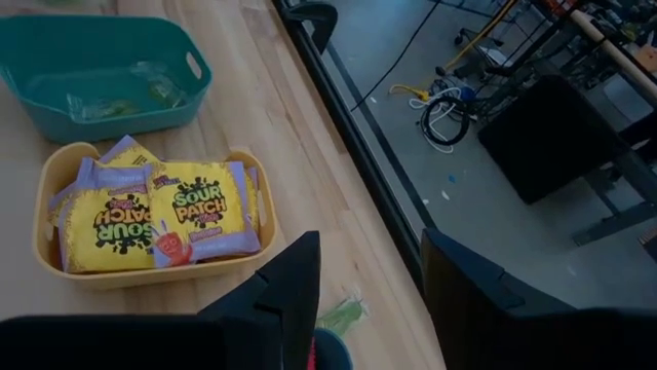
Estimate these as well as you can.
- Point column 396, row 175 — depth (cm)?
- approx. 176.6cm
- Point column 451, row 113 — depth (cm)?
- approx. 232.4cm
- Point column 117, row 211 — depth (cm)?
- approx. 22.8cm
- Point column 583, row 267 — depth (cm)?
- approx. 204.8cm
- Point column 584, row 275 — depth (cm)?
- approx. 200.6cm
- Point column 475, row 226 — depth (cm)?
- approx. 181.7cm
